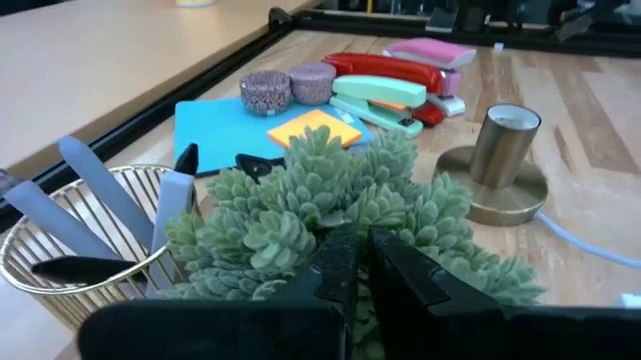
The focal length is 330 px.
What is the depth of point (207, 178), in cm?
31.8
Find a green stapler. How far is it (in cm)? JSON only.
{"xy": [359, 89], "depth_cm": 38.0}
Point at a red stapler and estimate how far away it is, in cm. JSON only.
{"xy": [353, 64], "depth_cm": 41.2}
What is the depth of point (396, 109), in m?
0.365
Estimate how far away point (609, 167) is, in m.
0.320
